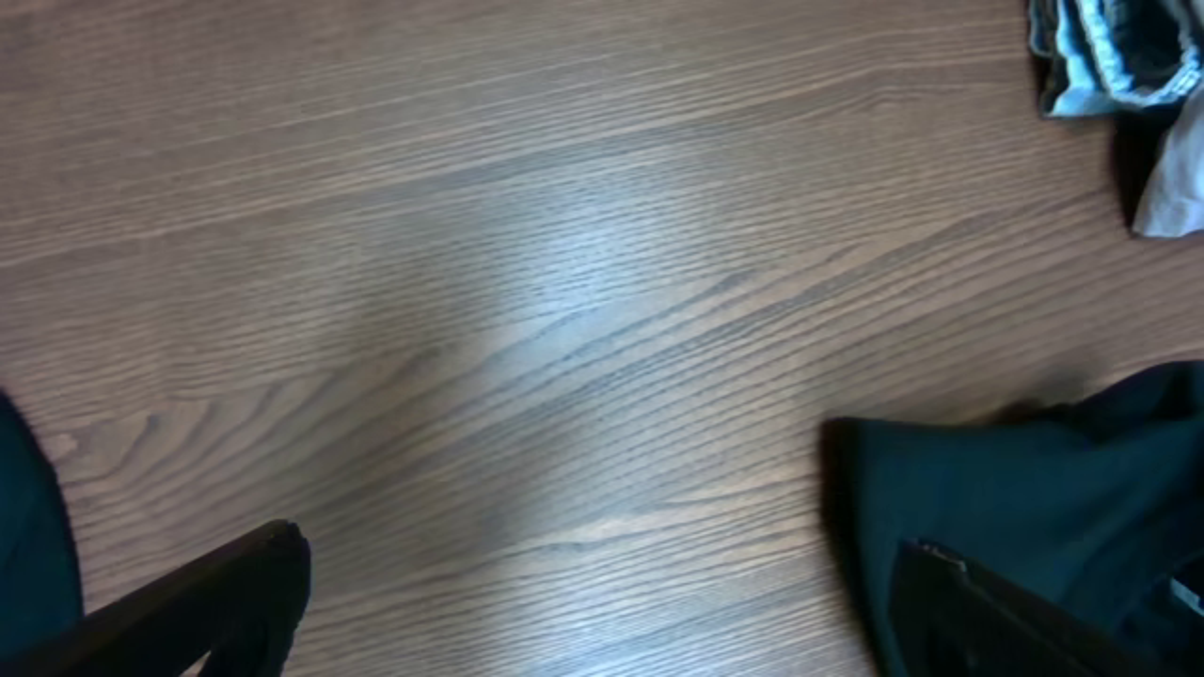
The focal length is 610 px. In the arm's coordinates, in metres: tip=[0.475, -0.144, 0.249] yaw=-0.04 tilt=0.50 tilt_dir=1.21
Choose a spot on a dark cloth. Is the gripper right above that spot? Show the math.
Dark cloth: pixel (1060, 495)
Going straight down, the gripper lands at: (525, 405)
Error right in the image ~ 0.289 m
Error up in the image ~ -0.045 m
Image right, in the arm's axes = (cos(yaw), sin(yaw)) = (cos(-0.04), sin(-0.04)) = (0.999, -0.040)
Image up, in the arm's axes = (-sin(yaw), cos(yaw)) = (0.040, 0.999)
Move = error right * image right + error up * image up = 0.289 * (0.999, -0.040) + (-0.045) * (0.040, 0.999) = (0.287, -0.057) m
Goal = tip + move = (0.475, -0.144) + (0.287, -0.057) = (0.762, -0.201) m
Distance to move = sqrt(0.287**2 + (-0.057)**2) = 0.293 m
Lined up (within 0.02 m)? 0.293 >= 0.02, so no
